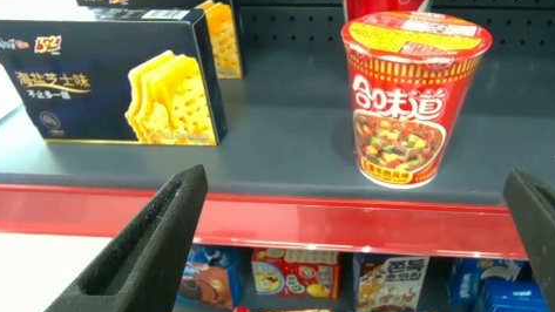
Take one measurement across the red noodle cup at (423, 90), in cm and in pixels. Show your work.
Actual size ≈ 11.8 cm
Opposite edges: (414, 12), (434, 176)
Size in the image = √((434 - 414)² + (176 - 12)²) = 165 px
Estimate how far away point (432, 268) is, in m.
0.706
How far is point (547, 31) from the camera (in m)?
0.469
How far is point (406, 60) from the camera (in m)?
0.218
